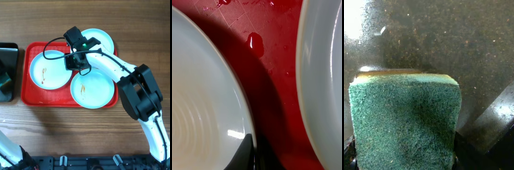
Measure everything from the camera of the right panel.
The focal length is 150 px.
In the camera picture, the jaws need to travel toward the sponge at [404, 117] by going up.
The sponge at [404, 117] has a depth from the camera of 0.08 m.
